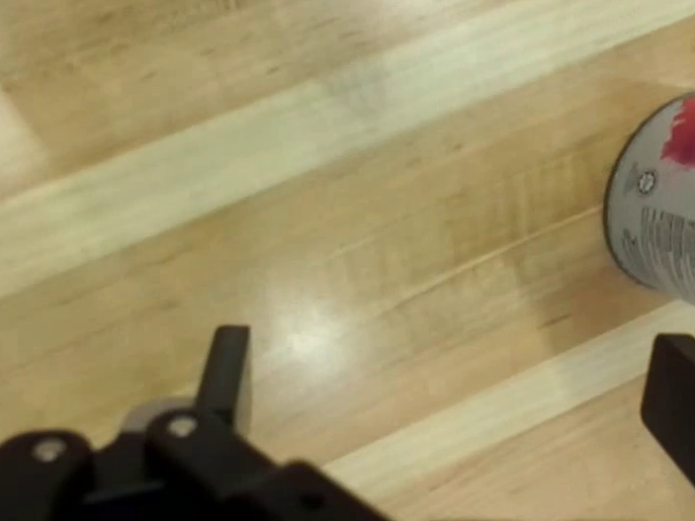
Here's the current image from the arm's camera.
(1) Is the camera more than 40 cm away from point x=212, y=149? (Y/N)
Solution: N
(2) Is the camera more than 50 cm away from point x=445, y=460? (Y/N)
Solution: N
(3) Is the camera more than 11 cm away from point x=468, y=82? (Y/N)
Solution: Y
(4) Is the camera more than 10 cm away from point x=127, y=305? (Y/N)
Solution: Y
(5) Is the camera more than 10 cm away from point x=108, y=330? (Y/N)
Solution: Y
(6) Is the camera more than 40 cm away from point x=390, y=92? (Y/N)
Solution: N
